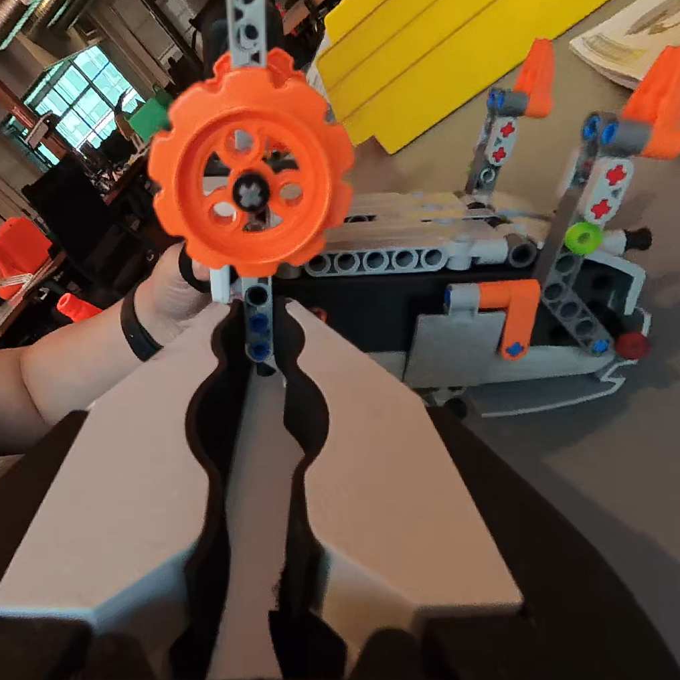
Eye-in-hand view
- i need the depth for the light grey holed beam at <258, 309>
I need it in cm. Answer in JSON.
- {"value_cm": 12.9}
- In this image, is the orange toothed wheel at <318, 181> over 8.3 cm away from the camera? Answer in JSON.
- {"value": true}
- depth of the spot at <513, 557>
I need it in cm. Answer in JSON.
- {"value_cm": 7.3}
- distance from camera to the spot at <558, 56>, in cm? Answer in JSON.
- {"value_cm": 39.7}
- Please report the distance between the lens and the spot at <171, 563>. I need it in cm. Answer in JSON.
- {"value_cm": 6.6}
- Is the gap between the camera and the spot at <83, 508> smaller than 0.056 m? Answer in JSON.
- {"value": false}
